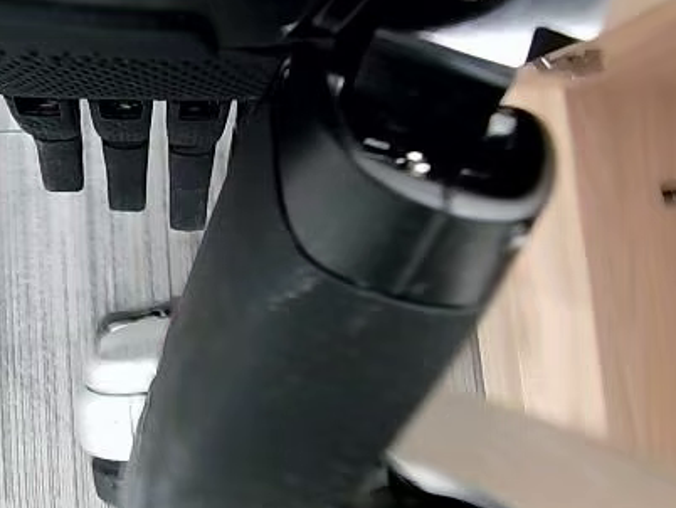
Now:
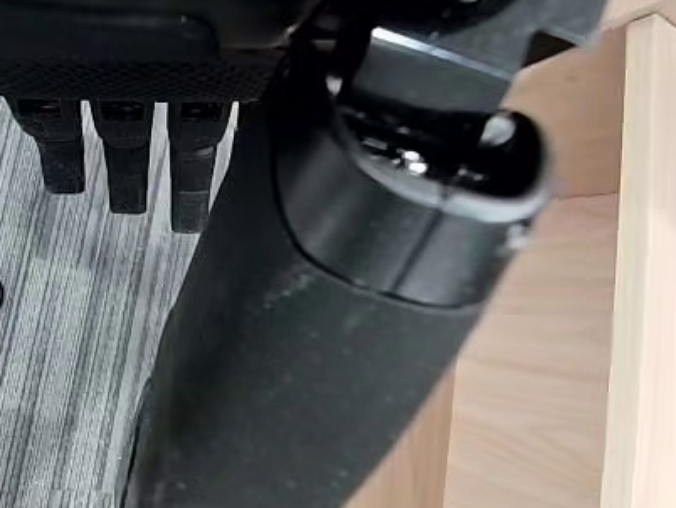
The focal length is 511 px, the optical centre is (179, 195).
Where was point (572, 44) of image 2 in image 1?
on the gripper
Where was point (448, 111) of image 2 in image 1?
on the gripper
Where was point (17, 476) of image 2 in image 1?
hidden
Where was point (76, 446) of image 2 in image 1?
hidden
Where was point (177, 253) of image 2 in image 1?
hidden
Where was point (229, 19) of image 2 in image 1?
on the gripper
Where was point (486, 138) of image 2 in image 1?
on the gripper
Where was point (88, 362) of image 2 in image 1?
hidden
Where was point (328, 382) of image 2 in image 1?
on the gripper
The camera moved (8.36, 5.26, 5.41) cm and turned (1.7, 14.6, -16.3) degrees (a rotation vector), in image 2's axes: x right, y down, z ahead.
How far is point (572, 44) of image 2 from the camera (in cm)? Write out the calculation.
In image 1: it moves with the camera, so can't triangulate
Depth ≈ 5.8 cm
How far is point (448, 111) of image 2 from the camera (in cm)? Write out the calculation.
In image 1: it moves with the camera, so can't triangulate
Depth ≈ 5.9 cm
